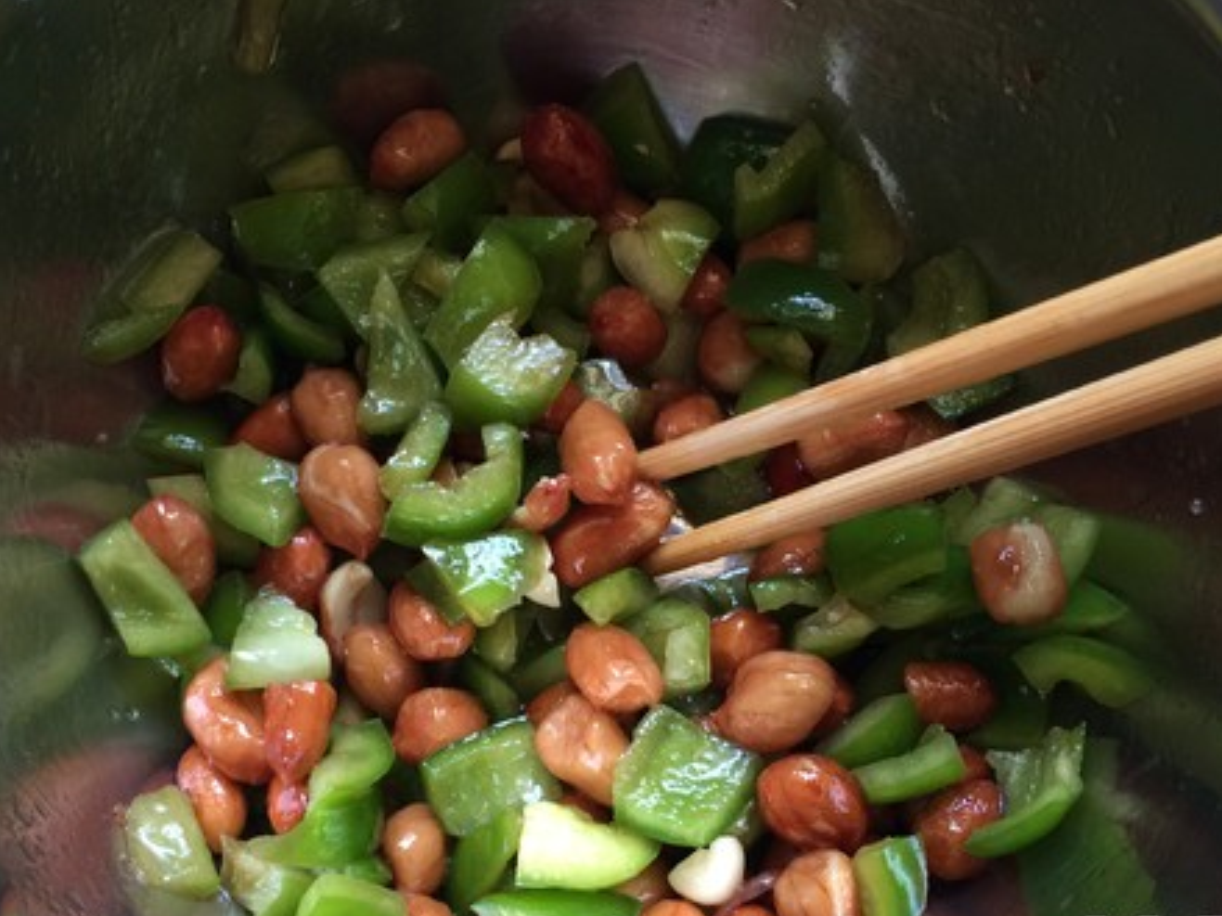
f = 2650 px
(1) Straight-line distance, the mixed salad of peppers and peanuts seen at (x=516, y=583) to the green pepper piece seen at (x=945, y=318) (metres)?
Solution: Roughly 0.071 m in a straight line.
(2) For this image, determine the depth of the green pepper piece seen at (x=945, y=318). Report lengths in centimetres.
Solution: The camera is 36.4 cm from the green pepper piece seen at (x=945, y=318).
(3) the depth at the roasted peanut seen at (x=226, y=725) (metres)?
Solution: The camera is 0.344 m from the roasted peanut seen at (x=226, y=725).
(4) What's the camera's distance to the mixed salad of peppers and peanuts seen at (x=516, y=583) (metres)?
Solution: Around 0.346 m.
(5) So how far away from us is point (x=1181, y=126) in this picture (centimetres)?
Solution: It's about 32.5 cm away.
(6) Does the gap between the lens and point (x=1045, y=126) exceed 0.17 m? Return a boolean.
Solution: true
